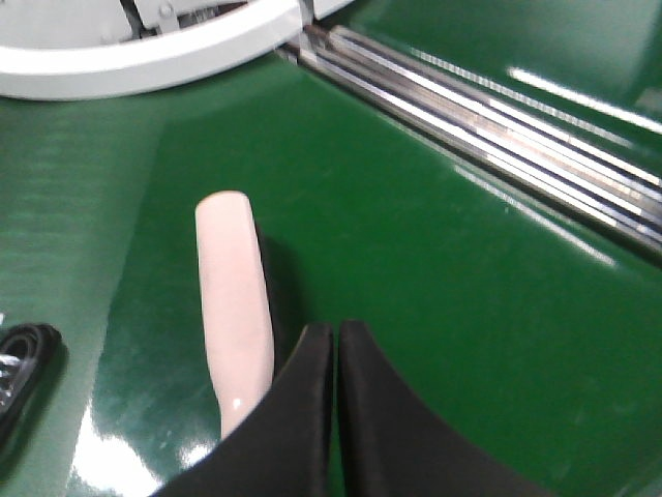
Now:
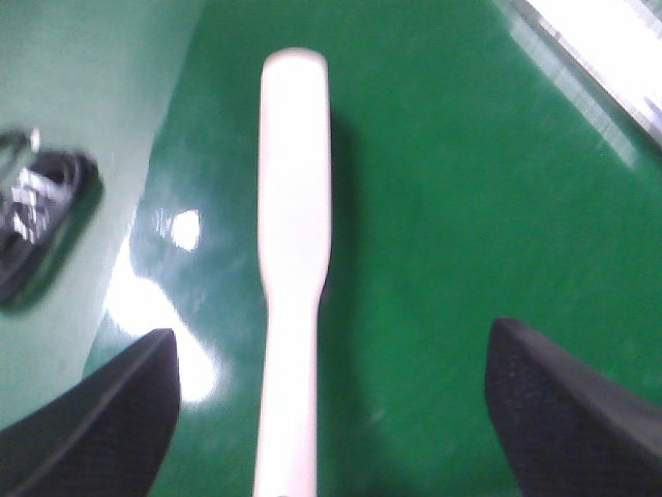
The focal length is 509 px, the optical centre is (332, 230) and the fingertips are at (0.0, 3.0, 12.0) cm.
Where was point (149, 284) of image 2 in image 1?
[114, 436]
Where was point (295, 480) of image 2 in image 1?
out of view
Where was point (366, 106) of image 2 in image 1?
[298, 227]
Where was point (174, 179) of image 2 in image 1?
[131, 333]
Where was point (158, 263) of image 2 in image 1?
[122, 414]
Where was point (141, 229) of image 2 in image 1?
[103, 385]
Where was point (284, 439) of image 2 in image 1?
out of view
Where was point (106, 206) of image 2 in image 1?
[69, 370]
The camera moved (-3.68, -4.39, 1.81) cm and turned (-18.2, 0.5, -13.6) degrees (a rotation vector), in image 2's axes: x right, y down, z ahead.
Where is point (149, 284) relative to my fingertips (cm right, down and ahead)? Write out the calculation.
Same point in image 1: (114, 436)
Lens distortion: small
With the camera's turn undone = (114, 436) rotated by (18.2, -0.5, 13.6) degrees = (100, 213)
Shift in y = 213 - 284 = -71 px
Pixels from centre = 213 - 230 = -17 px
Depth = (focal length * move down - pixels from centre * move ahead) / shift = (509 * (-4.39) - (-17) * 1.81) / (-71) = (-2234.51 - (-30.77)) / (-71) = -2203.74 / (-71) = 31.0 cm
Right of the camera = (x - centre x) * depth / focal length = (149 - 332) * 31.0 / 509 = -11.1 cm
Down from the camera = (y - centre y) * depth / focal length = (284 - 230) * 31.0 / 509 = 3.3 cm
From the fingertips = (right, down, depth) - fingertips = (-11.1, 3.3, 31.0) - (0.0, 3.0, 12.0) = (-11.1, 0.3, 19.0) cm
Between the fingers? no
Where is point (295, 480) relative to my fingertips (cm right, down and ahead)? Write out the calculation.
Same point in image 1: out of view, so can't triangulate
Estimated depth ≈ 19.8 cm
Right of the camera = (x - centre x) * depth / focal length = (295 - 332) * 19.8 / 509 = -1.4 cm
Down from the camera = (y - centre y) * depth / focal length = (480 - 230) * 19.8 / 509 = 9.7 cm
From the fingertips = (right, down, depth) - fingertips = (-1.4, 9.7, 19.8) - (0.0, 3.0, 12.0) = (-1.4, 6.7, 7.8) cm
Between the fingers? no
